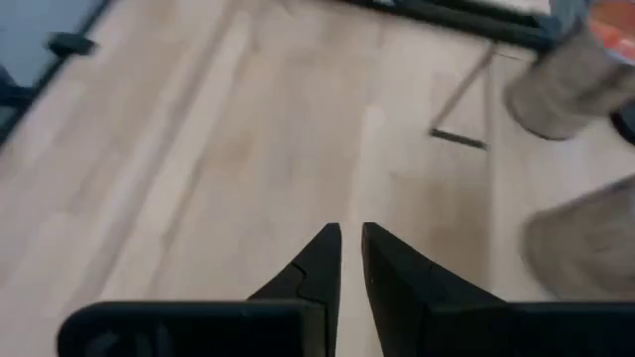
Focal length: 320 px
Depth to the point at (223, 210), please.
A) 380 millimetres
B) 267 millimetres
A
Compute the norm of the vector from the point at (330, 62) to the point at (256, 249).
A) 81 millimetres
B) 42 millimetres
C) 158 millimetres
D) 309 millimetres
D
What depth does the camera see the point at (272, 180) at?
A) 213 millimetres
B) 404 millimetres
B
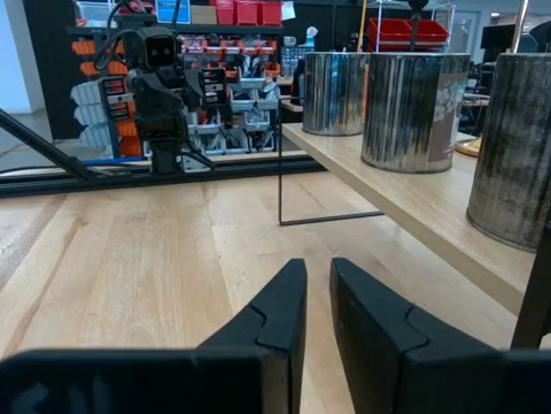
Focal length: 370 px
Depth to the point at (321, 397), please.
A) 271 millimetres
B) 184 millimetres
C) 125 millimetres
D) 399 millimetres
A
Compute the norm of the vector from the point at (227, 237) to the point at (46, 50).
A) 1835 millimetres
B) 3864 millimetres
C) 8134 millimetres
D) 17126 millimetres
B
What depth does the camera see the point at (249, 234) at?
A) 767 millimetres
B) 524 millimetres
B
